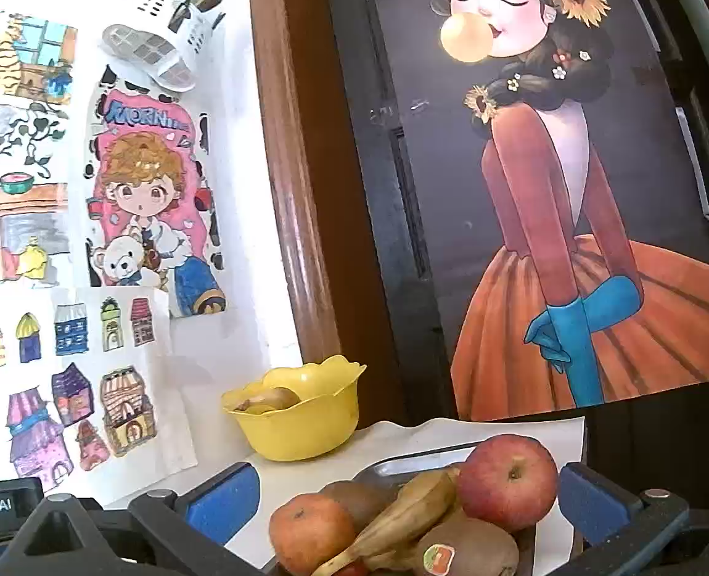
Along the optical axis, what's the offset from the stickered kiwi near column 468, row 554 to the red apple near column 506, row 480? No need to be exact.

About 4 cm further away.

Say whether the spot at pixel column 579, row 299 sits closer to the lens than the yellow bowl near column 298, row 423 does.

No.

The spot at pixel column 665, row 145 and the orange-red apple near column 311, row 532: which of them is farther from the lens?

The spot at pixel column 665, row 145, I'd say.

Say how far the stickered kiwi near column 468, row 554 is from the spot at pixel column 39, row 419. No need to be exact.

About 47 cm.

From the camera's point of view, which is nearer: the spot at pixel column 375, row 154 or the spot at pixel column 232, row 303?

The spot at pixel column 232, row 303 is nearer.

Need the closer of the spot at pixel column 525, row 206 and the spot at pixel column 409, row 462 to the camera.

Should be the spot at pixel column 409, row 462.

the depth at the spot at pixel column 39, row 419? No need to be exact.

About 42 cm.

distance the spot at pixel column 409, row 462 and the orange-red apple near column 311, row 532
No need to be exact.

I'd say 22 cm.

